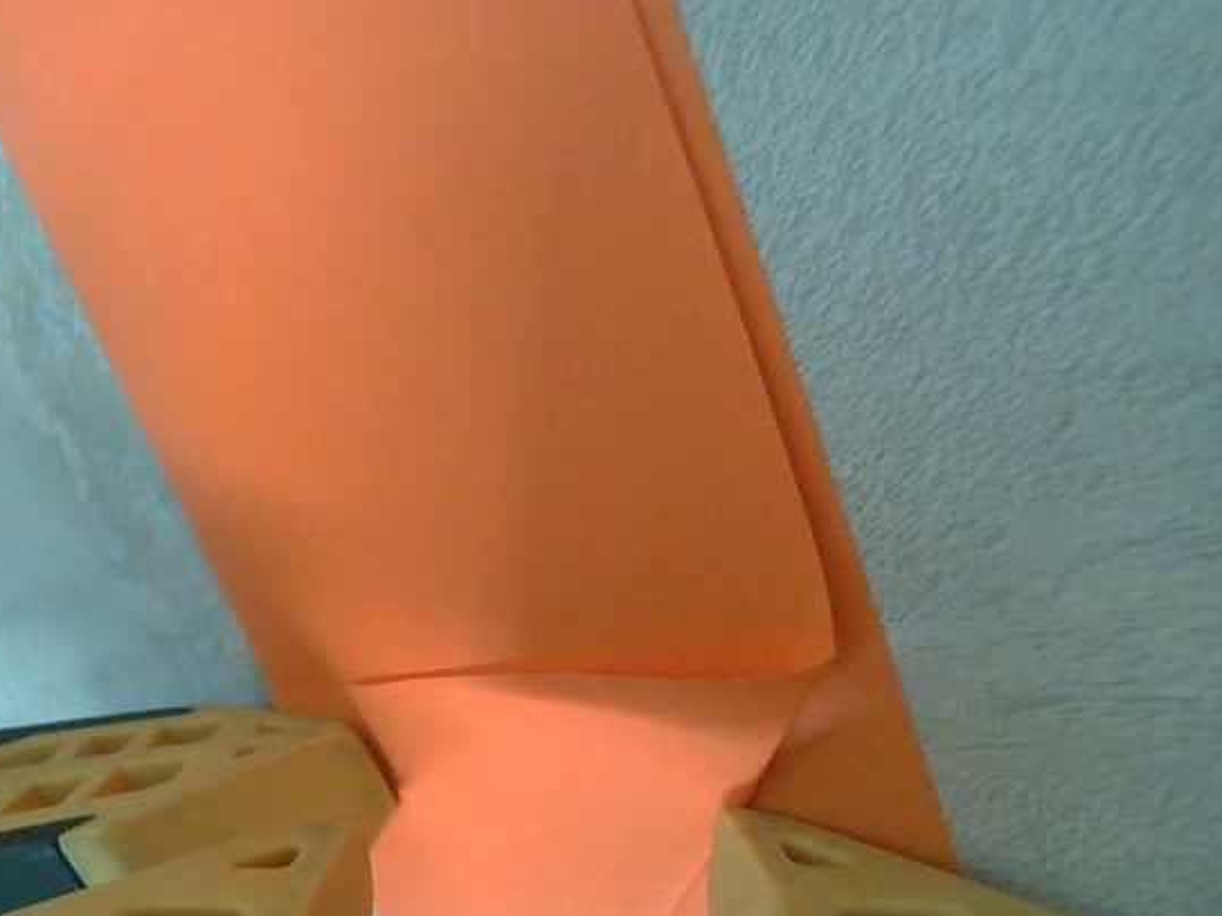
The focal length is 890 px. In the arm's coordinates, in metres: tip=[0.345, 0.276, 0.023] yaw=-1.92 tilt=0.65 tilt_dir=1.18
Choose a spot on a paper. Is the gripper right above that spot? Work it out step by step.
Paper: pixel (430, 358)
Going straight down, the gripper lands at: (604, 793)
Gap right in the image ≈ -0.022 m
Gap up in the image ≈ 0.047 m
Image right, in the arm's axes = (cos(yaw), sin(yaw)) = (cos(-1.92), sin(-1.92)) = (-0.342, -0.940)
Image up, in the arm's axes = (-sin(yaw), cos(yaw)) = (0.940, -0.342)
Move = gap right × image right + gap up × image up = -0.022 × (-0.342, -0.940) + 0.047 × (0.940, -0.342) = (0.052, 0.005) m
New position = tip + move = (0.345, 0.276) + (0.052, 0.005) = (0.397, 0.281) m
Length of the move = √(0.052² + 0.005²) = 0.052 m
Lined up (within 0.02 m)? 0.052 ≥ 0.02, so no
